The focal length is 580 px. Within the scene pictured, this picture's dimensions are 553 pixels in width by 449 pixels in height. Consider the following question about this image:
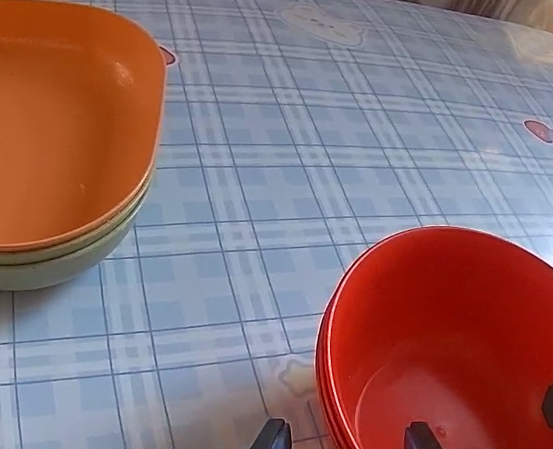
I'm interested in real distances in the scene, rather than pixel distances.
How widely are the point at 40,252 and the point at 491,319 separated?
151mm

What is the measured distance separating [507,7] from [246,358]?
1.924 ft

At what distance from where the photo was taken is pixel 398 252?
0.180 m

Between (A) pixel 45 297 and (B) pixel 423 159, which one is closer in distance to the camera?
(A) pixel 45 297

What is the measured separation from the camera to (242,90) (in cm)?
30.6

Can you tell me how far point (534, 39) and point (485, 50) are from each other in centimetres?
10.6

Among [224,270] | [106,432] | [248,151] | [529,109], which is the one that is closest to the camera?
[106,432]

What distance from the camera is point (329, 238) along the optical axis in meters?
0.247

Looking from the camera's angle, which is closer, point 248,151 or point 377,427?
point 377,427

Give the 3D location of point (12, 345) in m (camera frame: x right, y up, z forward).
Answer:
(-0.088, -0.037, 0.178)

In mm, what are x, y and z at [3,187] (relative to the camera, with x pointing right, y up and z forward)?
(-104, 16, 207)

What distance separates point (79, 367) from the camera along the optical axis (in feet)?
0.590

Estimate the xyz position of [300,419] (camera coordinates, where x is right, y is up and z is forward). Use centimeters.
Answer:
(0.7, -6.4, 18.7)

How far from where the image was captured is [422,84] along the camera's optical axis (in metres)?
0.361

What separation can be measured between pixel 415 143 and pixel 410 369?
15.3 centimetres

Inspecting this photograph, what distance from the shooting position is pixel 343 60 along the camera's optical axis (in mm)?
356

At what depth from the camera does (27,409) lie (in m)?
0.166

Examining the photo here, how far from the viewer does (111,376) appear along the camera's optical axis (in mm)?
181

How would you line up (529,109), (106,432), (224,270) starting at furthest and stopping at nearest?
1. (529,109)
2. (224,270)
3. (106,432)

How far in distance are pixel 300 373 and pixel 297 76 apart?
0.619 feet

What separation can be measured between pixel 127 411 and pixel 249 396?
4.1cm

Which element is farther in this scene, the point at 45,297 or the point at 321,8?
the point at 321,8

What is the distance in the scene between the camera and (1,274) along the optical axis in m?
0.167
